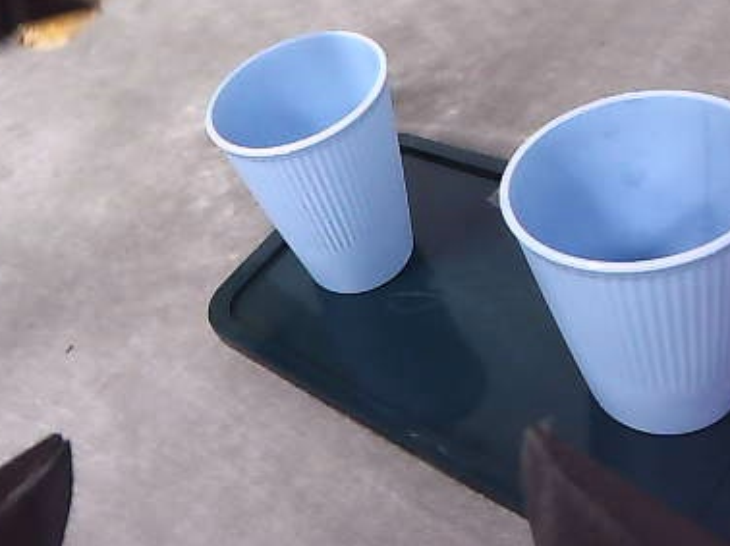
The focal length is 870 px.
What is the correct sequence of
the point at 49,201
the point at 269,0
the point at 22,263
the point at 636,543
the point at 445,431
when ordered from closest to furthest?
1. the point at 636,543
2. the point at 445,431
3. the point at 22,263
4. the point at 49,201
5. the point at 269,0

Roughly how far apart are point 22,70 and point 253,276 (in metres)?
0.370

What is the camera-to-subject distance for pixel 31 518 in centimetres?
10.3

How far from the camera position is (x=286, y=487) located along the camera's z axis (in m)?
0.359

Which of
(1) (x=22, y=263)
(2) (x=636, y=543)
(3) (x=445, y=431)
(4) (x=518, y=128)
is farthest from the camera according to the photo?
(1) (x=22, y=263)

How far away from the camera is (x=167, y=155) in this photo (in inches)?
21.46

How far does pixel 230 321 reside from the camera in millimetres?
423

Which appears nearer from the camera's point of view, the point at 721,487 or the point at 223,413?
the point at 721,487

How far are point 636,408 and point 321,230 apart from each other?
0.475 ft

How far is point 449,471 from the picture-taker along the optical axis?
0.339 metres

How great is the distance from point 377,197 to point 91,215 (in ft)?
0.754

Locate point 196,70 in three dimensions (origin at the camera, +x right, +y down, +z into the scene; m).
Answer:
(-0.119, -0.143, 0.603)

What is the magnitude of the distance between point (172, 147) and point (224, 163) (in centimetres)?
4.9

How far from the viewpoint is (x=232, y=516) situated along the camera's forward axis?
357mm

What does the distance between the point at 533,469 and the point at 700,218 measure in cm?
22.3

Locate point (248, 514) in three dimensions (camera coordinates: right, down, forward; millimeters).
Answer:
(-48, 99, 356)

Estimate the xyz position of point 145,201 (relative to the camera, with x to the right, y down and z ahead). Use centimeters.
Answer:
(-13.3, -4.3, 51.8)

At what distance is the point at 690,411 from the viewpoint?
12.28 inches

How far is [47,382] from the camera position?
0.440 meters

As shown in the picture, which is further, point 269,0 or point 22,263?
point 269,0

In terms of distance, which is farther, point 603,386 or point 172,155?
point 172,155

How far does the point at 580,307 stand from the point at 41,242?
36.2 centimetres

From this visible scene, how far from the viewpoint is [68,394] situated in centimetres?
43.0
